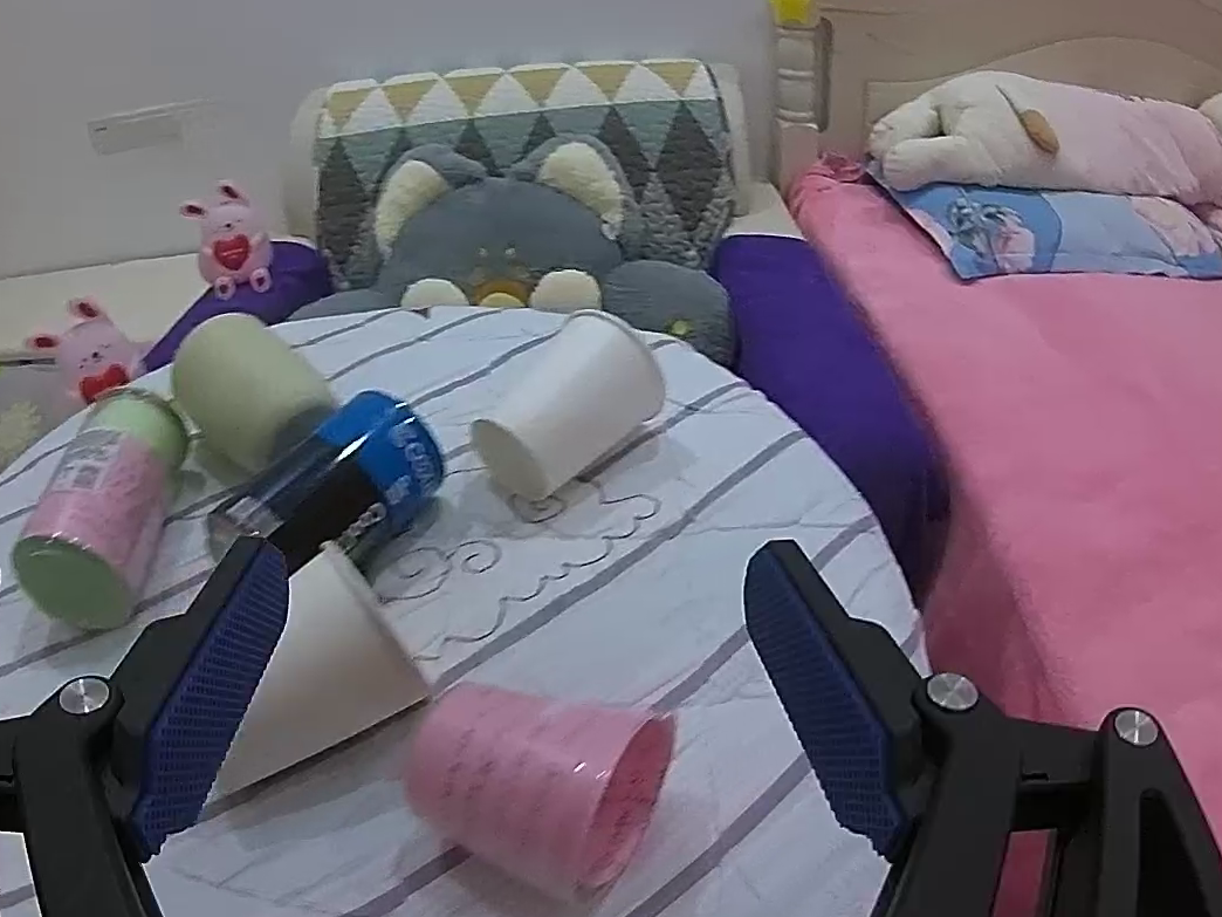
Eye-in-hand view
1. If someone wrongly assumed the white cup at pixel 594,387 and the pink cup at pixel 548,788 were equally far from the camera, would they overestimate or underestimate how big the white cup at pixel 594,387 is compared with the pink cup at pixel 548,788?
underestimate
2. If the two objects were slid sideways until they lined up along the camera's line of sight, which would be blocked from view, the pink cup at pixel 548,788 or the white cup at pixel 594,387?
the white cup
